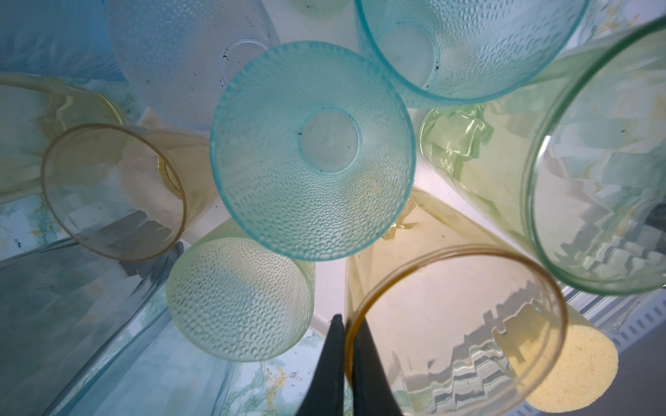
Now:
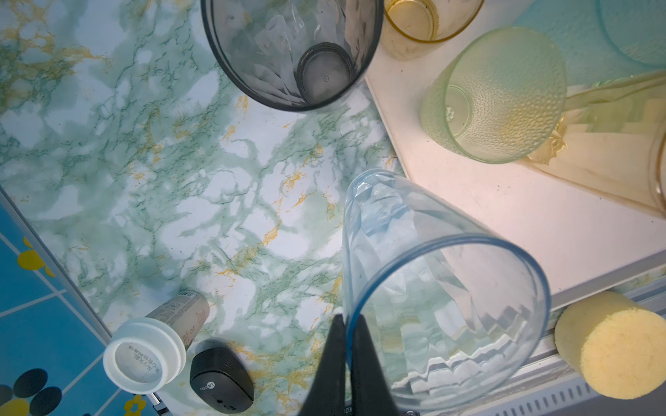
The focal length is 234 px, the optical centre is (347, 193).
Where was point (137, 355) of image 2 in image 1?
out of view
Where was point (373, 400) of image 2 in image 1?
on the gripper
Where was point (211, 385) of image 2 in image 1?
out of view
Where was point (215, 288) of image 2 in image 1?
out of view
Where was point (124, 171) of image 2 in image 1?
out of view
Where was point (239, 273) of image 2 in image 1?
out of view
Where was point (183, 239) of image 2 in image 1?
out of view
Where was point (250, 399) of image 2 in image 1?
out of view
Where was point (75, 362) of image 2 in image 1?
out of view
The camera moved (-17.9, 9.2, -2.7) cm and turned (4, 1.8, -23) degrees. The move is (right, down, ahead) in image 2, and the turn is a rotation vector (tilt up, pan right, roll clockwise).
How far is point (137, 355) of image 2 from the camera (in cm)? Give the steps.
In image 1: out of view, so can't triangulate
Depth ≈ 23.5 cm
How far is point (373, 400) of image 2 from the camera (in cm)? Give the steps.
In image 1: it moves with the camera, so can't triangulate
Depth ≈ 5.7 cm
